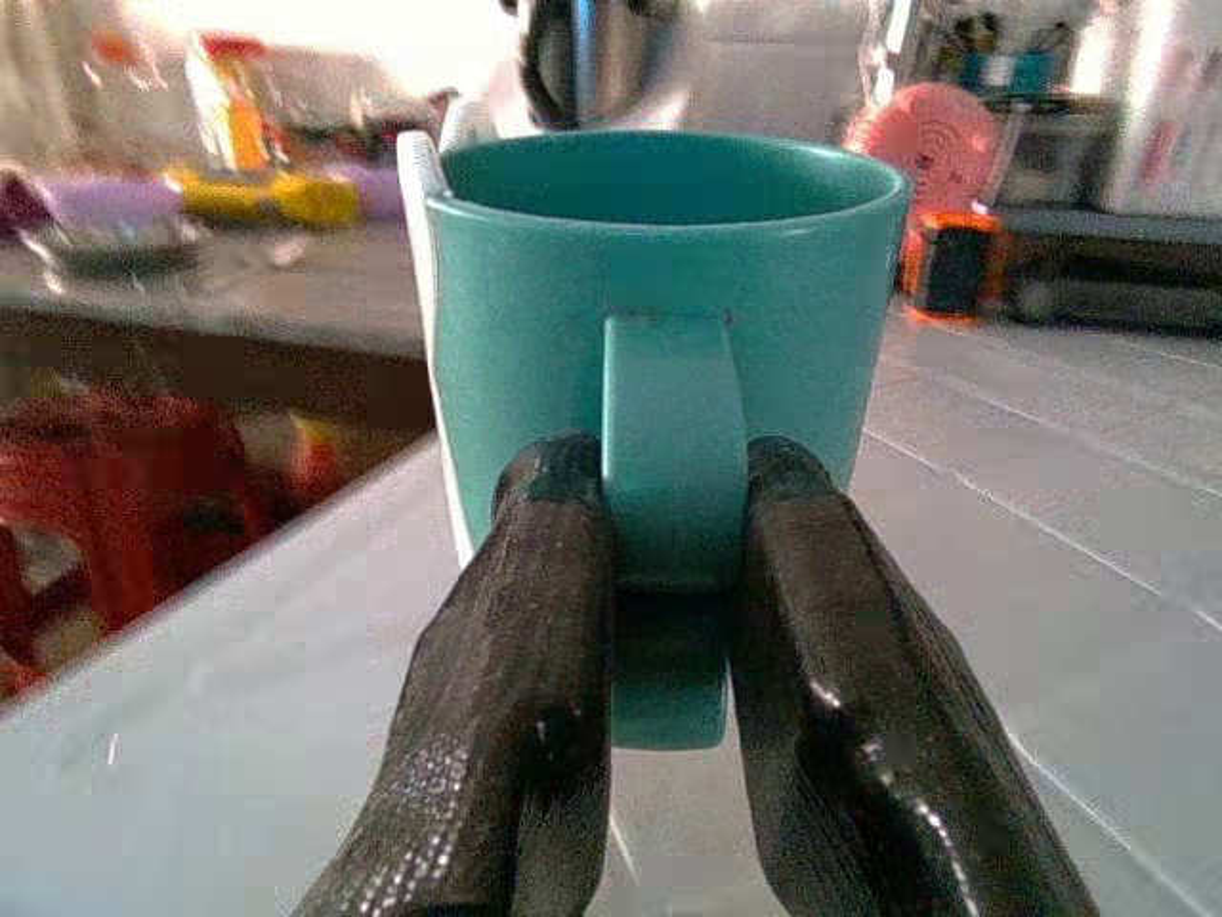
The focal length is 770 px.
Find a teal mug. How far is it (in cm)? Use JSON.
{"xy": [669, 295], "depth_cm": 9.6}
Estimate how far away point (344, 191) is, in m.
1.02
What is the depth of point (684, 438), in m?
0.08
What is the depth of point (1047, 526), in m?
0.31
